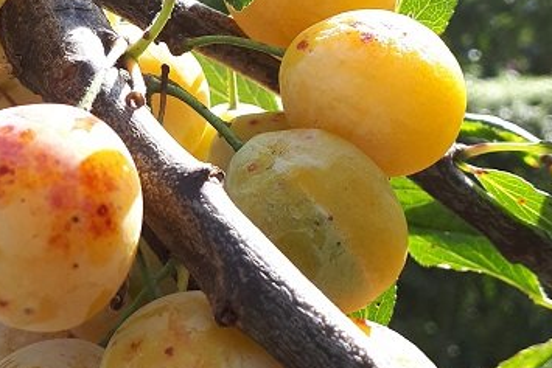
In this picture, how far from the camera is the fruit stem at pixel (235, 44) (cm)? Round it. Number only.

23

